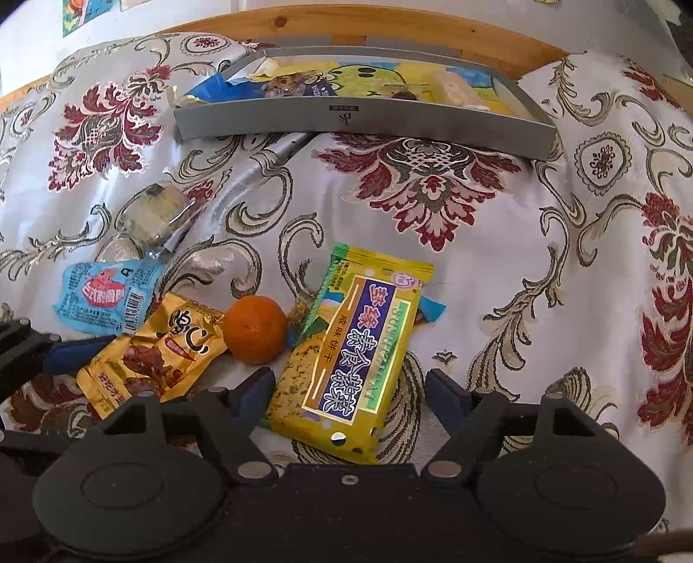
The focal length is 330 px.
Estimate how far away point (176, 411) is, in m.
0.076
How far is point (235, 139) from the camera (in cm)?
27.9
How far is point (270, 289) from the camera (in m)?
0.204
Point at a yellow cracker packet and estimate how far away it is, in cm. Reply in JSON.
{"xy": [335, 388], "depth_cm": 14.1}
